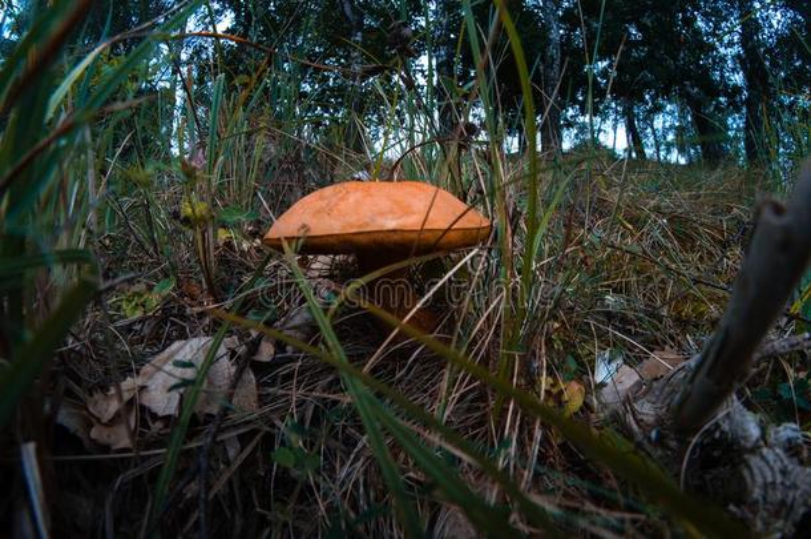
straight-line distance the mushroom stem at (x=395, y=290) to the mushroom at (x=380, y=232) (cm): 7.2
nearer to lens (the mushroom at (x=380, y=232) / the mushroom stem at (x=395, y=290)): mushroom
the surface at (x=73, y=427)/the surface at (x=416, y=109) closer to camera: surface at (x=73, y=427)
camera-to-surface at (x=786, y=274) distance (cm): 12.2
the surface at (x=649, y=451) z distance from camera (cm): 20.4
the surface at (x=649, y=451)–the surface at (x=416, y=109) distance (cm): 31.4
